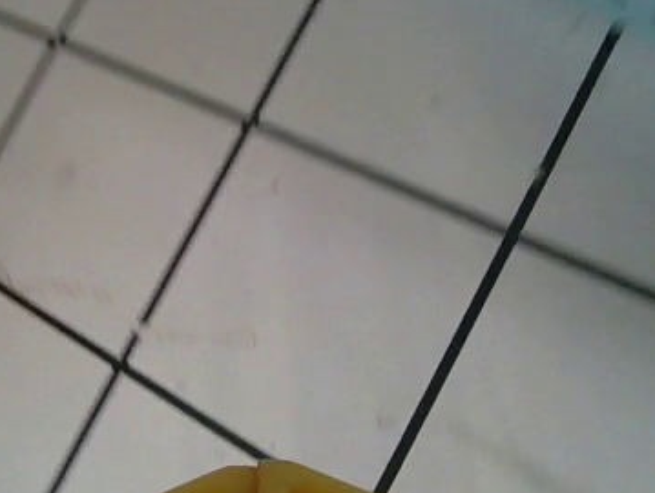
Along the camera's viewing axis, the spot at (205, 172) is 10.3 in out.
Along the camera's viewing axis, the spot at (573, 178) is 9.2 in out.
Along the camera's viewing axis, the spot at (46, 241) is 10.7 in out.
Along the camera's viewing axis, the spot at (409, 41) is 10.1 in out.
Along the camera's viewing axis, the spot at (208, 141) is 10.4 in out.
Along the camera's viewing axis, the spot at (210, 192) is 10.3 in out.
